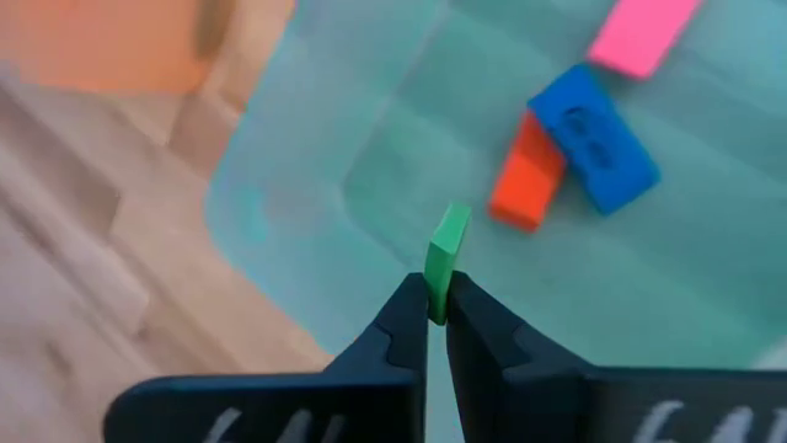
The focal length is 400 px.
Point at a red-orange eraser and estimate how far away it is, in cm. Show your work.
Location: (534, 166)
Opposite edges: (506, 162), (558, 183)
Size in the image = √((558 − 506)² + (183 − 162)²) = 56 px
True size ≈ 2.0 cm
Distance from the camera = focal length × true size ÷ size in the image = 400 × 2.0 ÷ 56 = 14.3 cm
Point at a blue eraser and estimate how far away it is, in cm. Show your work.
Location: (605, 153)
Opposite edges: (554, 81), (635, 199)
Size in the image = √((635 − 554)² + (199 − 81)²) = 143 px
True size ≈ 4.8 cm
Distance from the camera = focal length × true size ÷ size in the image = 400 × 4.8 ÷ 143 = 13.4 cm
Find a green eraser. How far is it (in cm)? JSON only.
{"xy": [449, 233], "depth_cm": 10.0}
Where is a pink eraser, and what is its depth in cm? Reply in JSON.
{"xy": [646, 22], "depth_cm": 13.0}
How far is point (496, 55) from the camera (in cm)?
15.6
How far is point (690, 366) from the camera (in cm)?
14.3
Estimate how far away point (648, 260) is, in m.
0.144
